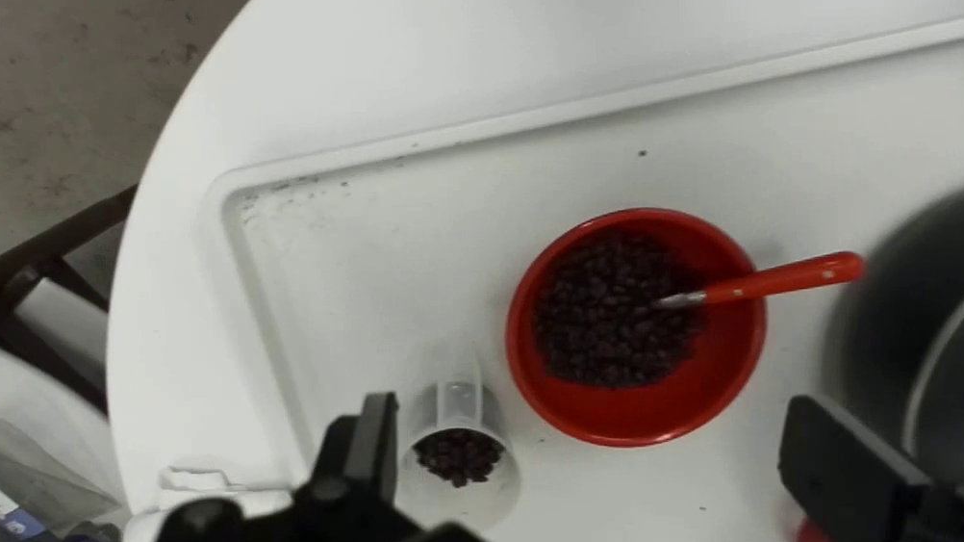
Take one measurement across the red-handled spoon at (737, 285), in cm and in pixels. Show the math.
Real size ~ 12.3 cm
Edges: (655, 301), (864, 263)
Size in the image = sqrt((864 - 655)**2 + (301 - 263)**2) = 212 px
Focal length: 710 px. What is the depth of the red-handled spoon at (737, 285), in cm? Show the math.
Depth = focal length * real size / size in the image = 710 * 12.3 / 212 = 41.2 cm
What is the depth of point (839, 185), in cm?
46.3
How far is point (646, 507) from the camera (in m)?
0.559
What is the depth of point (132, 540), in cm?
56.4
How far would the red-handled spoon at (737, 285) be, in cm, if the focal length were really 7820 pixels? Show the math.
Depth = focal length * real size / size in the image = 7820 * 12.3 / 212 = 453.7 cm
